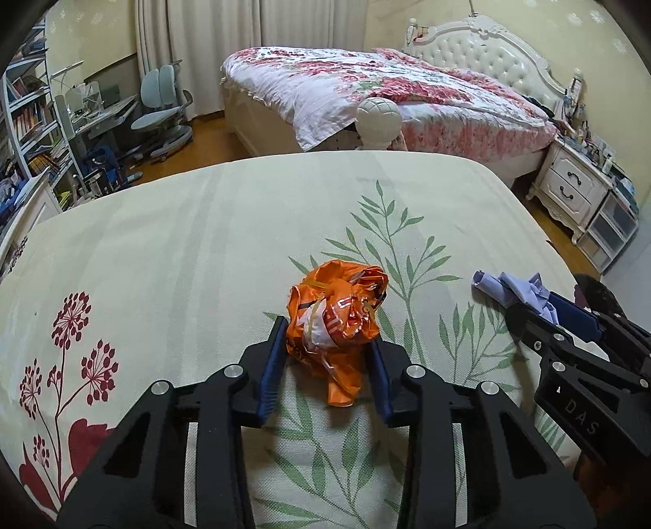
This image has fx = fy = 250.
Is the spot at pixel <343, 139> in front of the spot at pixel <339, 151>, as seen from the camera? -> No.
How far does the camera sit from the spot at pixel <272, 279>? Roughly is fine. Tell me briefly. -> About 14 centimeters.
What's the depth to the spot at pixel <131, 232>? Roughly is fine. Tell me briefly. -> The camera is 17 centimeters from the spot at pixel <131, 232>.
